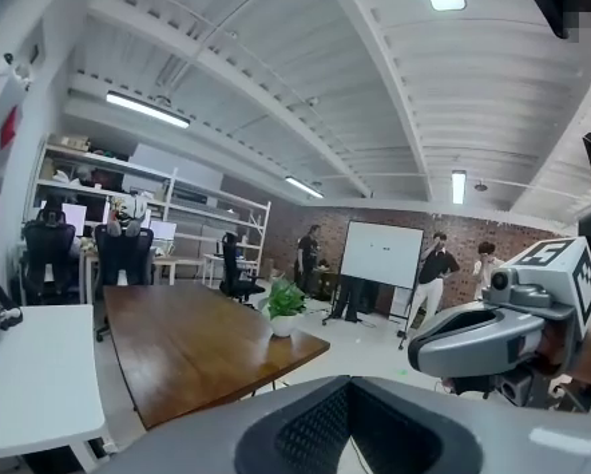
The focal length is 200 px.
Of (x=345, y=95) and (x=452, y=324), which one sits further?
(x=345, y=95)

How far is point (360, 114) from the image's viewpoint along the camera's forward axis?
2365mm

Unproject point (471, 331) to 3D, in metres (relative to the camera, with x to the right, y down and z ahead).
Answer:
(0.123, 0.064, 0.098)

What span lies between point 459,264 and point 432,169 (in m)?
1.911

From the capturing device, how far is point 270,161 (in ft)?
14.682

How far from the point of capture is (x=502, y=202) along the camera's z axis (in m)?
2.725

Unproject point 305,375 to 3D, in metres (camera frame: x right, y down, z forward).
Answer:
(0.037, 1.213, 1.548)

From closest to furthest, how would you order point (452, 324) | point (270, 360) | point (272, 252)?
point (452, 324) → point (270, 360) → point (272, 252)

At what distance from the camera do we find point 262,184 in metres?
4.880

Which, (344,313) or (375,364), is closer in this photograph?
(375,364)

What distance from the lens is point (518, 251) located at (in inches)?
92.89

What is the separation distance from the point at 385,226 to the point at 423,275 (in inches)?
35.99

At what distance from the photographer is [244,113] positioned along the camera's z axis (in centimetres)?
296.6

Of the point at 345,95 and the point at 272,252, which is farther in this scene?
the point at 272,252

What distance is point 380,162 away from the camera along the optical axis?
11.025 feet

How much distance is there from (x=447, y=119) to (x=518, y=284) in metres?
2.690

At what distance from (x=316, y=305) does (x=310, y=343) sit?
3.551 m

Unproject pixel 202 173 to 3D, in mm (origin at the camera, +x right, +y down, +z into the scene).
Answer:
(-2127, -1467, 4696)

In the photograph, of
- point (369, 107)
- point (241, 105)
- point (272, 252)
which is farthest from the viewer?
point (272, 252)

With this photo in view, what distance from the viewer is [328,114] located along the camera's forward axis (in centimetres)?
257.6

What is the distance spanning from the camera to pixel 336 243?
5033mm

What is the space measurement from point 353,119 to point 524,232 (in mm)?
3710

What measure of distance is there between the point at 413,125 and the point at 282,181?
3.604 metres
